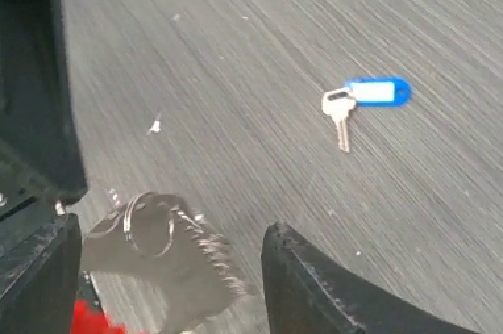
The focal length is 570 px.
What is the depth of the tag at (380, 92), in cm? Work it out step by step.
Actual size ≈ 4.1 cm
Edge pixels: (352, 92), (411, 92)
Size in the image = 411 - 352 = 59 px
Distance from the camera = focal length * actual size / size in the image = 570 * 4.1 / 59 = 39.6 cm
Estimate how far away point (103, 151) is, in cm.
48.8
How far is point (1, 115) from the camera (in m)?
0.18
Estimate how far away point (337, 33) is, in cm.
45.9
